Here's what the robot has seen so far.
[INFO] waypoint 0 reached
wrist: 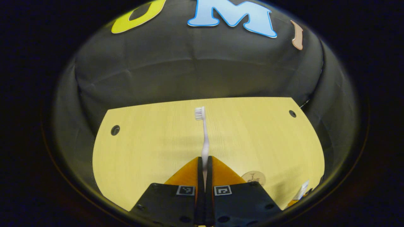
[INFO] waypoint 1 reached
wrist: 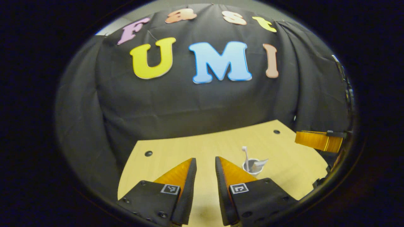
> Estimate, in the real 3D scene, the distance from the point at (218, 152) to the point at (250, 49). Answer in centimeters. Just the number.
84.2
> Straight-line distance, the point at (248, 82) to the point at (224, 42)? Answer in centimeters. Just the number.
37.4
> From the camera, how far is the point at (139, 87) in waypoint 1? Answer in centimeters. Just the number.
56.6
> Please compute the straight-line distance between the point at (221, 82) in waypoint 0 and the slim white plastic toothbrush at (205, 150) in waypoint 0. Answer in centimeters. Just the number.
42.5
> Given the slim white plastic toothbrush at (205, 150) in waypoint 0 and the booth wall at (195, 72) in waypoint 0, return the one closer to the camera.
slim white plastic toothbrush
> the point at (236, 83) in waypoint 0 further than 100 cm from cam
Nope.
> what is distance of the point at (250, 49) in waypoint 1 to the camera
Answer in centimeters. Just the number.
53.5
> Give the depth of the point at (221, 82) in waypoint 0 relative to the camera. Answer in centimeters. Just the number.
47.8
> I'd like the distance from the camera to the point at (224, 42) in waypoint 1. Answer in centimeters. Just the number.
51.8
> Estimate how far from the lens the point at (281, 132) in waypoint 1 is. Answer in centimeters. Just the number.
56.0
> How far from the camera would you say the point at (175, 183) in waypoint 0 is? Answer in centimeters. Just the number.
7.2
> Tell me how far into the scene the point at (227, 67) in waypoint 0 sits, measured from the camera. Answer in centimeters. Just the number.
41.7
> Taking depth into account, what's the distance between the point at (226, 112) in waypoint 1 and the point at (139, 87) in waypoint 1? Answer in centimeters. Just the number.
65.0
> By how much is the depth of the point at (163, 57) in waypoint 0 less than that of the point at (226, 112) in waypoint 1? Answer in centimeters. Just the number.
35.9
